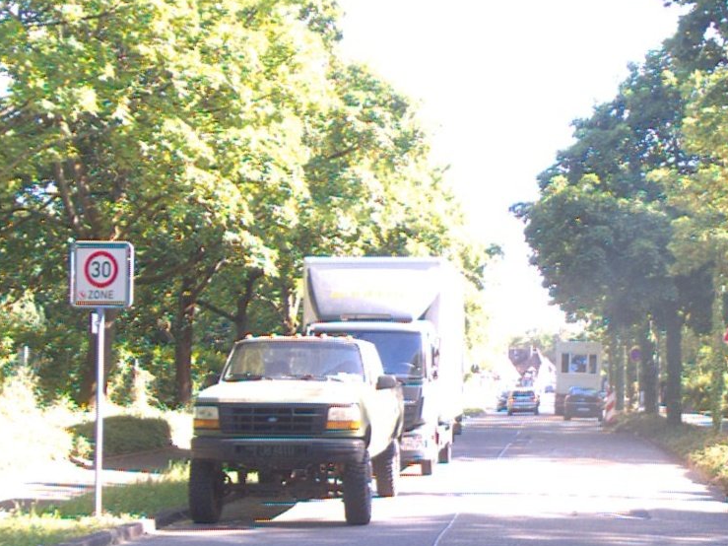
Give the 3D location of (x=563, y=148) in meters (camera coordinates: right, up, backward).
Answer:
(5.96, 3.54, -47.55)

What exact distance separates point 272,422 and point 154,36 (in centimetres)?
857

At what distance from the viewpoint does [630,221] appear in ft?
145

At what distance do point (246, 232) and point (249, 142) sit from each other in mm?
8012

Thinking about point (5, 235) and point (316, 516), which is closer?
point (316, 516)

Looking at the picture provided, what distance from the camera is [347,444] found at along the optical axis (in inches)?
685

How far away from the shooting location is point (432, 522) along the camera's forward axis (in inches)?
696

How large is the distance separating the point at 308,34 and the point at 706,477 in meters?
9.99

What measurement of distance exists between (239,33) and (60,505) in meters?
7.72

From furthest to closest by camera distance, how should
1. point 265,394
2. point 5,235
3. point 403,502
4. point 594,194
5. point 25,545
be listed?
point 594,194 → point 5,235 → point 403,502 → point 265,394 → point 25,545

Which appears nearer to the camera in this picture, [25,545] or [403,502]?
[25,545]

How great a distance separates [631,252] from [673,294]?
1570mm

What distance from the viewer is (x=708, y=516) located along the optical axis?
62.7 ft

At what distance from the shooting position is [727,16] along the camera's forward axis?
45.0 feet

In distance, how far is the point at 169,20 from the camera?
20141mm

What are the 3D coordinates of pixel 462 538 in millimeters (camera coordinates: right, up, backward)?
(994, -2545, -15883)

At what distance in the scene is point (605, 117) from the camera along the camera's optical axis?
47735mm

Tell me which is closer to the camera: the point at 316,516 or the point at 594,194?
the point at 316,516

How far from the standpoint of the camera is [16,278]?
3824 cm

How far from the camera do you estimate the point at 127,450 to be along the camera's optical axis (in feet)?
99.5

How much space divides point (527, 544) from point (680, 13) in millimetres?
5005

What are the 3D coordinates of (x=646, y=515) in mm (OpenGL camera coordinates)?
(3434, -2807, -19068)

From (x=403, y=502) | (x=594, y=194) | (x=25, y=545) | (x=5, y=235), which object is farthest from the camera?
(x=594, y=194)
